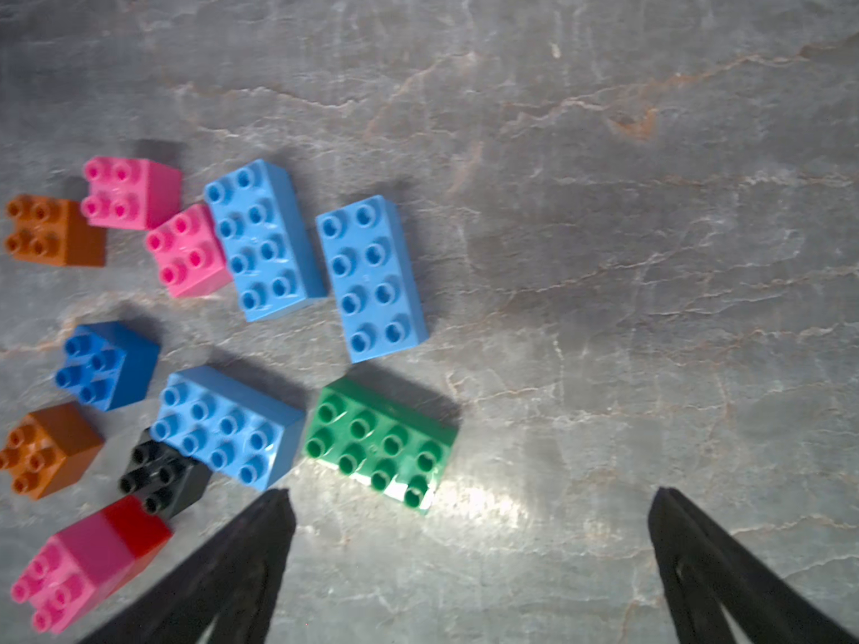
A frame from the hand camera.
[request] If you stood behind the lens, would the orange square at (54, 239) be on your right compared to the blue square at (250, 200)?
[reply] no
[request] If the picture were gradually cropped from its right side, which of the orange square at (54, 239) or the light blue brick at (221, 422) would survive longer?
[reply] the orange square
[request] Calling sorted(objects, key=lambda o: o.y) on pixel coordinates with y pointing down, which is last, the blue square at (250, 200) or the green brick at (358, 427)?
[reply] the green brick
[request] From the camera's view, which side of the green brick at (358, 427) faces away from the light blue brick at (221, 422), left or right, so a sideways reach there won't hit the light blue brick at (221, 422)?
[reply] right
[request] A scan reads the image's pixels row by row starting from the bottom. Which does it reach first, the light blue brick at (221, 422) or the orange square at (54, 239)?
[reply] the light blue brick
